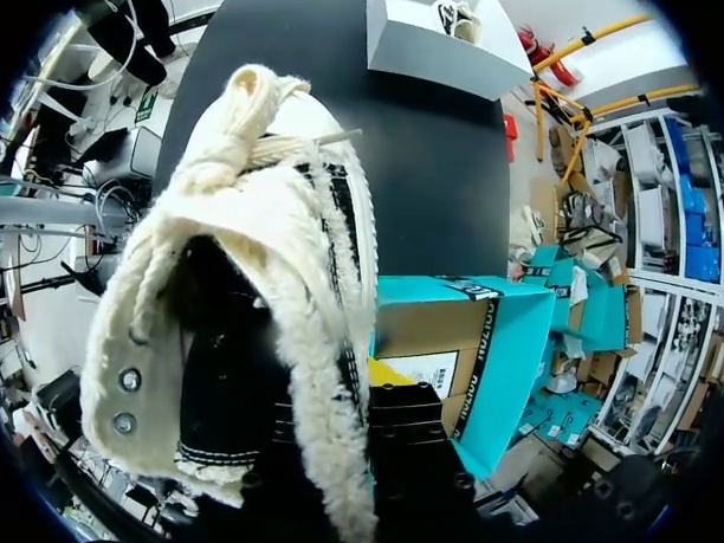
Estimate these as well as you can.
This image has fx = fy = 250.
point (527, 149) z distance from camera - 51 inches
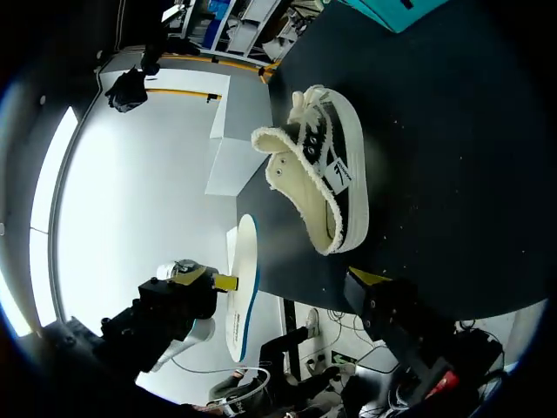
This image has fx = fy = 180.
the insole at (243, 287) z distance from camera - 9 inches
